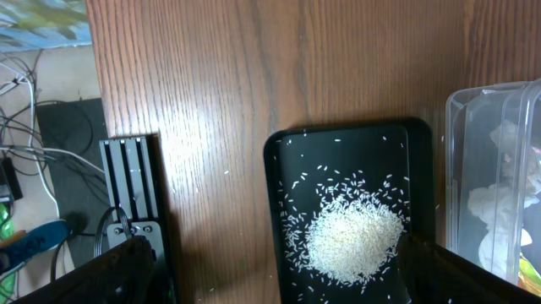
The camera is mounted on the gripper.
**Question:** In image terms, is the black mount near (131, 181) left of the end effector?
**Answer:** Yes

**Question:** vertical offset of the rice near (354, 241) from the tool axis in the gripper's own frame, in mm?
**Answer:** 190 millimetres down

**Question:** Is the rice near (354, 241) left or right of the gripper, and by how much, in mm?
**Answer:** 108 millimetres right

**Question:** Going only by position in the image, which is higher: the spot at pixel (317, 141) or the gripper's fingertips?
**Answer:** The spot at pixel (317, 141)

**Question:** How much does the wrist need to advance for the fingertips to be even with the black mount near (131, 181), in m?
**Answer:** 0.220 metres

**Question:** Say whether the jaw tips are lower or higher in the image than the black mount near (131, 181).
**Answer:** Lower

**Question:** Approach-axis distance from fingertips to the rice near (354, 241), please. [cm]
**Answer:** 20.1 centimetres

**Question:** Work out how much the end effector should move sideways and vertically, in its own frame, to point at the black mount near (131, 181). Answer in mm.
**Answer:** 176 millimetres left and 111 millimetres down

